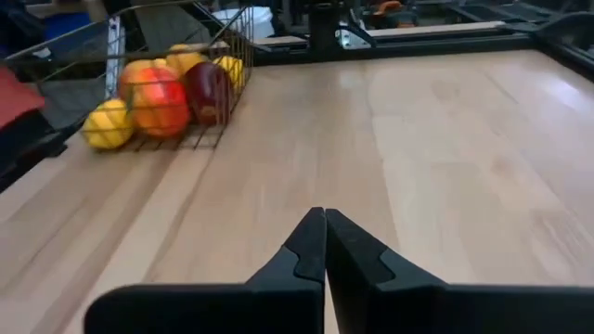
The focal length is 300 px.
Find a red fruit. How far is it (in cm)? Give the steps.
Pixel: (209, 83)
Opposite edges: (206, 62), (214, 124)
Size in pixels = √((214 - 206)² + (124 - 62)²) = 63 px
Actual size ≈ 8.2 cm
Distance = focal length × actual size / size in pixels = 300 × 8.2 / 63 = 39.0 cm
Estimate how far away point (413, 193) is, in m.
0.276
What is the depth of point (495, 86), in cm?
43.2
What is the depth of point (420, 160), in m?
0.314
